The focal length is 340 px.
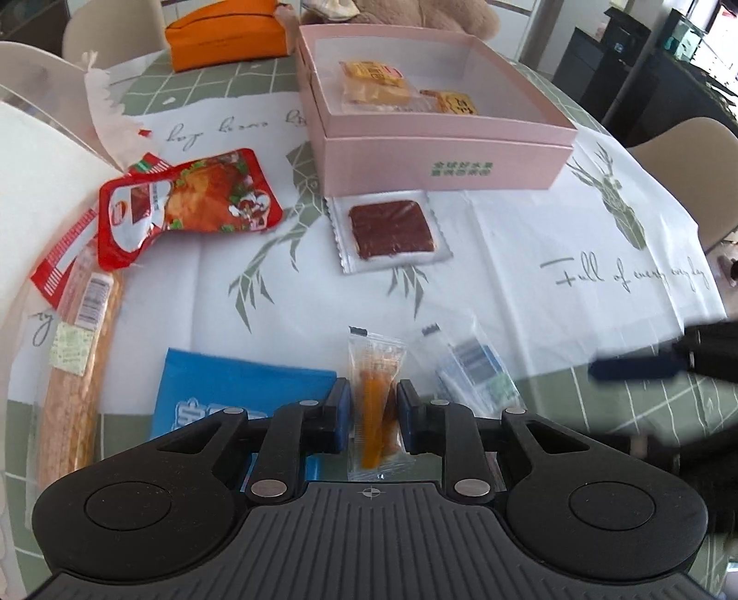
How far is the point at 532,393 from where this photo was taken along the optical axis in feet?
0.585

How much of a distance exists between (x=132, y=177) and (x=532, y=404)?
1.019ft

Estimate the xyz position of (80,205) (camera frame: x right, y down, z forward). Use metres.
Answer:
(-0.212, -0.074, 0.180)

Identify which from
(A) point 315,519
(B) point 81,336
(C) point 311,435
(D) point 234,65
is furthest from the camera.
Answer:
(D) point 234,65

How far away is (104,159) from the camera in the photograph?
19.0 cm

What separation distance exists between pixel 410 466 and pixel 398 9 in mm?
414

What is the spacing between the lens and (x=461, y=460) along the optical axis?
0.231ft

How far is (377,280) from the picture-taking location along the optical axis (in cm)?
19.9

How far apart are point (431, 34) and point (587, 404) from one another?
1.220ft

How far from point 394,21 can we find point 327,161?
23.5cm

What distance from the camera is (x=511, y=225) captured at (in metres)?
0.233

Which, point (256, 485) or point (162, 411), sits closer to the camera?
point (256, 485)

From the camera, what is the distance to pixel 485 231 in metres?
0.227

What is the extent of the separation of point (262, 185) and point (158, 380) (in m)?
0.138

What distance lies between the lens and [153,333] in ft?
0.555

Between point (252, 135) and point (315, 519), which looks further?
point (252, 135)

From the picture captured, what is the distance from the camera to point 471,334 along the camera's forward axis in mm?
191

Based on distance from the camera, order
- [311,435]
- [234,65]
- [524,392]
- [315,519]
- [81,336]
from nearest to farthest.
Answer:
[315,519] → [311,435] → [81,336] → [524,392] → [234,65]

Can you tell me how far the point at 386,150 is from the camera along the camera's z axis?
7.63 inches

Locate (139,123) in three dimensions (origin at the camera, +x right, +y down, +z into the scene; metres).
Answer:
(-0.211, -0.168, 0.233)

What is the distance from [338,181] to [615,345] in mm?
223

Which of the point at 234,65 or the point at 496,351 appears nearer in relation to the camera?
the point at 496,351

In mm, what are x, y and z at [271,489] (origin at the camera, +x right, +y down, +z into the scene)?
(-19, 37, 60)
